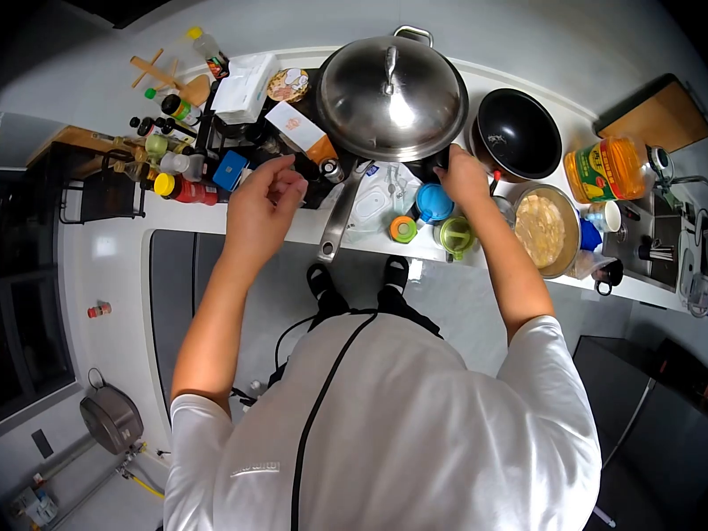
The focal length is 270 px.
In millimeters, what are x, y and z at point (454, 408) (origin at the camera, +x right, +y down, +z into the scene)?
(100, 139, 227)

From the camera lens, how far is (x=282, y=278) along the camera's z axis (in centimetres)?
161.3

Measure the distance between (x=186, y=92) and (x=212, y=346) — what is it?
2.904ft

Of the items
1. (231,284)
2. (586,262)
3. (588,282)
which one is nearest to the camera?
(231,284)

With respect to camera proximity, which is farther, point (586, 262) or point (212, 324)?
point (586, 262)

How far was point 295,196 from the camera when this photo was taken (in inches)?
13.19

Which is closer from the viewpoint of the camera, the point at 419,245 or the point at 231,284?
the point at 231,284

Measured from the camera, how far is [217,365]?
0.31m

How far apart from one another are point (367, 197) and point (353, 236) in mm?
99

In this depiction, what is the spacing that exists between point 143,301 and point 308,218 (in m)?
0.74

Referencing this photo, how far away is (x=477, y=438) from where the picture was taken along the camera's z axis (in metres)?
0.19

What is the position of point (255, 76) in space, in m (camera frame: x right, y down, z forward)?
(-0.245, -0.486, 0.536)

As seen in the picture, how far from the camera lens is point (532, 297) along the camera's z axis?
1.146 feet

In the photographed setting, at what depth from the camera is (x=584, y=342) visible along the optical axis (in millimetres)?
1310

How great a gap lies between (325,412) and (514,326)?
1.065 ft

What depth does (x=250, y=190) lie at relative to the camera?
11.66 inches

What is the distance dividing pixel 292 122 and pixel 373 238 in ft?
1.08

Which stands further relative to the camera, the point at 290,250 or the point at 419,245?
the point at 290,250

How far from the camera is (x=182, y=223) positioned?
3.349 ft

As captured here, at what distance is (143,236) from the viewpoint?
2.492ft

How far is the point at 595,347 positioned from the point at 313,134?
2.22 meters

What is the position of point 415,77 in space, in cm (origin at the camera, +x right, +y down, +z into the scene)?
(11.6, -34.9, 40.6)

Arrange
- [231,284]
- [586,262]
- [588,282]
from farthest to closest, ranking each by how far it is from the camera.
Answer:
1. [588,282]
2. [586,262]
3. [231,284]
